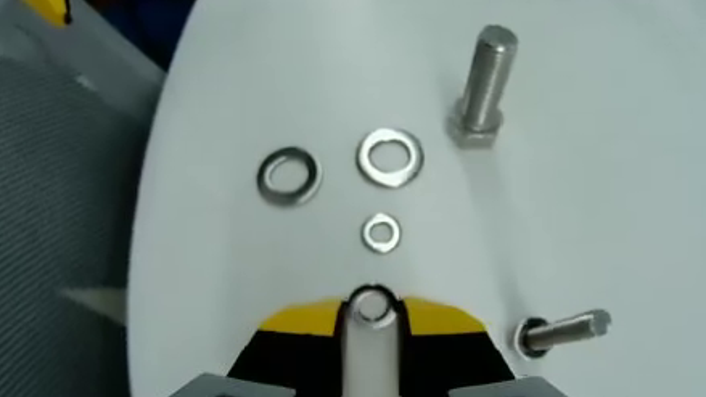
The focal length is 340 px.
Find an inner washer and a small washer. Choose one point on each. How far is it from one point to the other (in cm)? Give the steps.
Inner washer: at (399, 177), depth ≈ 17.6 cm
Small washer: at (381, 248), depth ≈ 15.5 cm
Offset across the image ≈ 3.3 cm
Depth offset = 17.6 − 15.5 = 2.1 cm
Straight-line distance = √(offset across the image² + depth offset²) = √(3.3² + 2.1²) = 3.9 cm
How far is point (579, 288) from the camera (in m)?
0.13
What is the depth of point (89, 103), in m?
0.19
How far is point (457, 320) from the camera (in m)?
0.09
